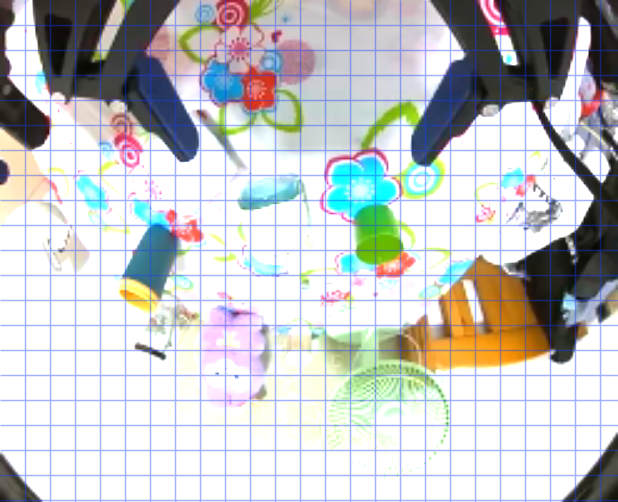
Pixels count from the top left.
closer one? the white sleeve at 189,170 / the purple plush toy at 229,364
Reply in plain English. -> It looks like the white sleeve is nearer.
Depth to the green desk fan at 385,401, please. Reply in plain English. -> 32.0 centimetres.
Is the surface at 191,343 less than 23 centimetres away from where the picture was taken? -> no
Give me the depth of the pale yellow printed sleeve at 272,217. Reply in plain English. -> I'd say 20.5 centimetres.
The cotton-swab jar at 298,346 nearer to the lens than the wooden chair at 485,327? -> yes
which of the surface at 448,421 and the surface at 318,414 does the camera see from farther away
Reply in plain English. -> The surface at 318,414 is more distant.
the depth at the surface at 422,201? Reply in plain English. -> Estimated at 26.1 centimetres.
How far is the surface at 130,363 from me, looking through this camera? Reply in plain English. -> Somewhere near 48.3 centimetres.
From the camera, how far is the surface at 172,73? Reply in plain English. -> Looks like 15.5 centimetres.
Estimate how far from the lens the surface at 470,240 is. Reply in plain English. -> It's 30.6 centimetres away.
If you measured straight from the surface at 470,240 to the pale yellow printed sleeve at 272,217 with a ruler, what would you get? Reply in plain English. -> The distance is about 27.6 centimetres.
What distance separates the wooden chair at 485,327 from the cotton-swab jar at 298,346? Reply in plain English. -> Somewhere around 56.6 centimetres.
